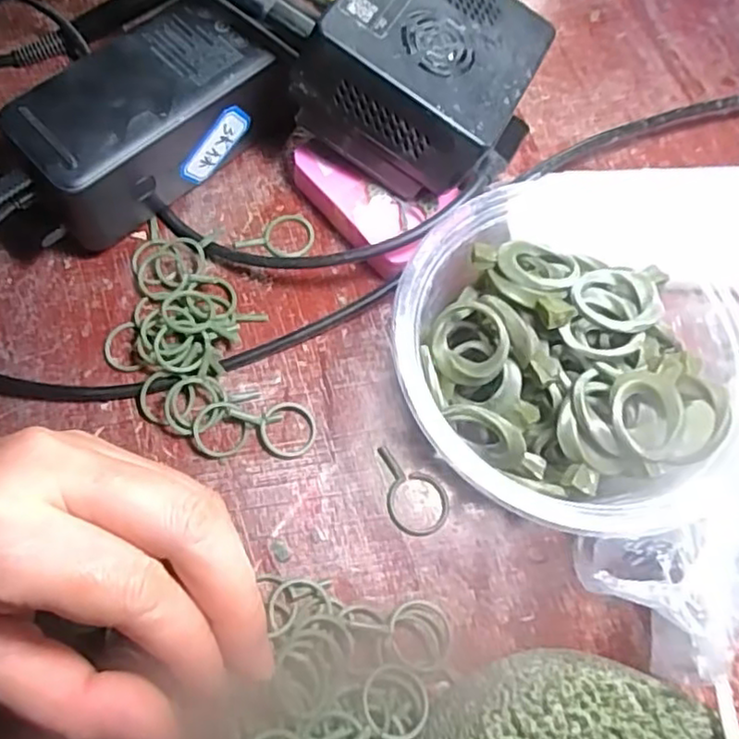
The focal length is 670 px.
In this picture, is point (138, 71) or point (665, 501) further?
point (138, 71)

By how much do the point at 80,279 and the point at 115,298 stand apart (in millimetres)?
19

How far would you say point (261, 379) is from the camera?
0.273 m

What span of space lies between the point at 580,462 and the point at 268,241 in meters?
0.153

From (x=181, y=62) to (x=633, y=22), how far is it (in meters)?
0.235

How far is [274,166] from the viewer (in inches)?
12.02

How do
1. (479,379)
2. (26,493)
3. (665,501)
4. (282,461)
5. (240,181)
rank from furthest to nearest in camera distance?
(240,181) > (282,461) > (479,379) > (665,501) > (26,493)

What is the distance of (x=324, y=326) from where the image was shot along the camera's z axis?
276 mm

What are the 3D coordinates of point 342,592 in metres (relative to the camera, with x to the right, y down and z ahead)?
(-0.011, 0.079, 0.252)

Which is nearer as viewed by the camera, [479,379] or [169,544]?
[169,544]

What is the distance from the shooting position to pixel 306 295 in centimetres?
28.6

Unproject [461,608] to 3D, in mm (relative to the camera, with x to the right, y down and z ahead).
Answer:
(30, 83, 255)

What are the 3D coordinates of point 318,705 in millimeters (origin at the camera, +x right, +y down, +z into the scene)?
(-18, 109, 231)

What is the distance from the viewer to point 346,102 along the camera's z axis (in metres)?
0.244

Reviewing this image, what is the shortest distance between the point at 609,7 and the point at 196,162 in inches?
9.16

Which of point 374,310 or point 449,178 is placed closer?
point 449,178

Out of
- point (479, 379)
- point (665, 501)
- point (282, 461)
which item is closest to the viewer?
point (665, 501)

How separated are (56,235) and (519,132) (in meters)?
0.194

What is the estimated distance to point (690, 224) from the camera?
288 millimetres

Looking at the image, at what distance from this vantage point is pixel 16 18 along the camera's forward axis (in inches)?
12.52

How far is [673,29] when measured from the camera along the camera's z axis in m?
0.349

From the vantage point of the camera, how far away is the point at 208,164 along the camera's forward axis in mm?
284

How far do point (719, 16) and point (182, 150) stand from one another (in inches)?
11.17
